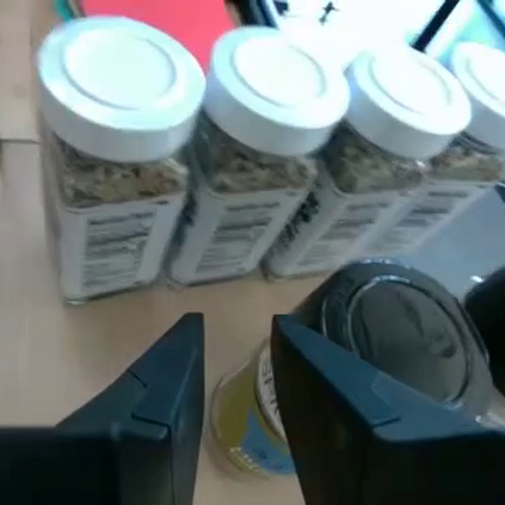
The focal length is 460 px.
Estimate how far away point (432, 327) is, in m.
0.105
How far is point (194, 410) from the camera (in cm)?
7.9
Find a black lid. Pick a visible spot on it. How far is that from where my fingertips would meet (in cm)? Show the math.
Where the fingertips would meet: at (242, 333), depth ~ 10.9 cm
Black lid: at (393, 316), depth ~ 10.4 cm
Ahead = object depth - fingertip depth = 10.4 - 10.9 = -0.5 cm
Right of the fingertips ~ 3.5 cm
Down from the fingertips ~ -0.5 cm
Distance = sqrt(ahead**2 + right**2 + down**2) = sqrt((-0.5)**2 + 3.5**2 + (-0.5)**2) = 3.6 cm
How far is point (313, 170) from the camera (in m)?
0.155
